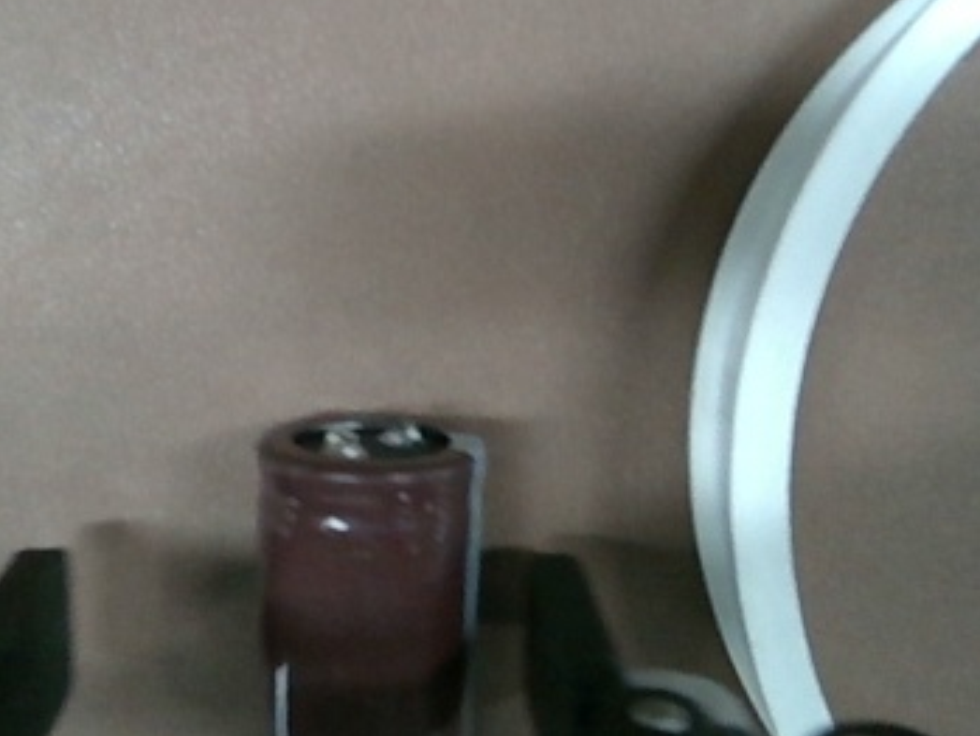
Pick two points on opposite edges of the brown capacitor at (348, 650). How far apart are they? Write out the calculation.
Real size ≈ 2.5 cm
Edges: (265, 650), (470, 650)
Apparent size = 470 - 265 = 205 px
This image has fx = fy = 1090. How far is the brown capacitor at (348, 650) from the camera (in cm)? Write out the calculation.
Distance = focal length * real size / apparent size = 1090 * 2.5 / 205 = 13.3 cm
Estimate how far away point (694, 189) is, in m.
0.153
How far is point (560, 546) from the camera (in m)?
0.157
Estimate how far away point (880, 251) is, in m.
0.150
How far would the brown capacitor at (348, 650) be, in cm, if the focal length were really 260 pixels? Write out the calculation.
Distance = focal length * real size / apparent size = 260 * 2.5 / 205 = 3.2 cm
